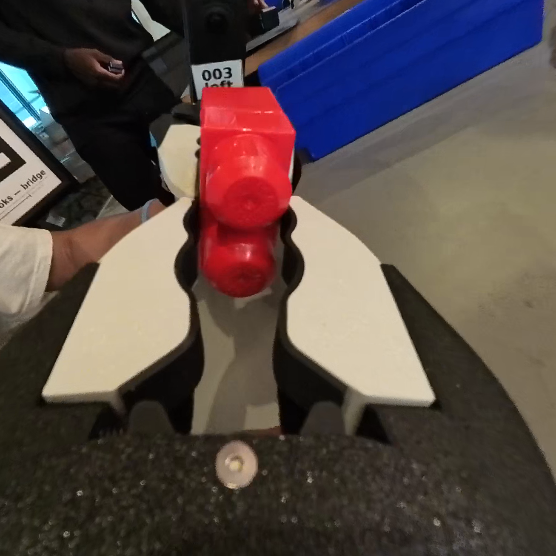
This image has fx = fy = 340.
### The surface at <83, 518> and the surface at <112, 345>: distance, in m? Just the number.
0.030

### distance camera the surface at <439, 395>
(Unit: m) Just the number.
0.070

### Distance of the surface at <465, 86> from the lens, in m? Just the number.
0.374

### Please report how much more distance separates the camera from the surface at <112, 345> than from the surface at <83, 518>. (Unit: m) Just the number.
0.023

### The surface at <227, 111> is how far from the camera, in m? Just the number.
0.115

